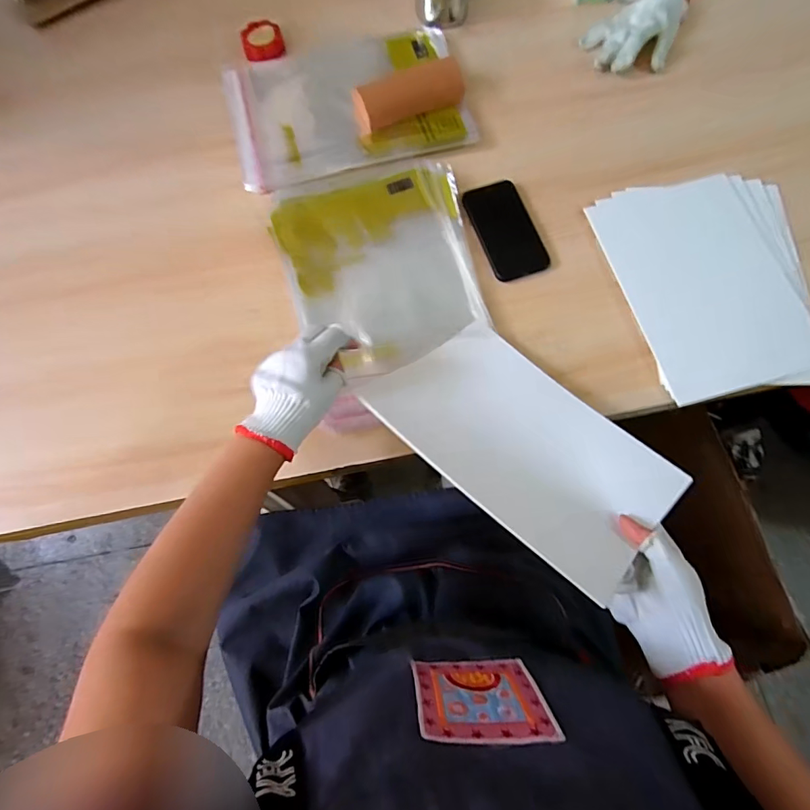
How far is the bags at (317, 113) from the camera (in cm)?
67.3
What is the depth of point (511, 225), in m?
0.599
